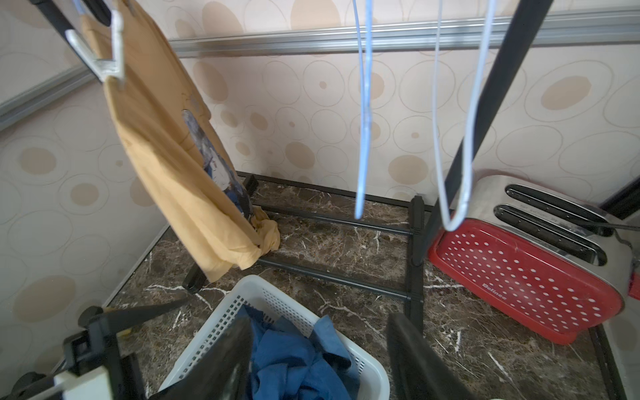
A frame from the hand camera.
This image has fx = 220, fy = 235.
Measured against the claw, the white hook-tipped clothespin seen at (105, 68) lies left.
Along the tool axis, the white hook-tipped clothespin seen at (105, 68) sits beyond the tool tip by 7 in.
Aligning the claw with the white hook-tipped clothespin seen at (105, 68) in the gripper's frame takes 8 in to the left and 4 in up.
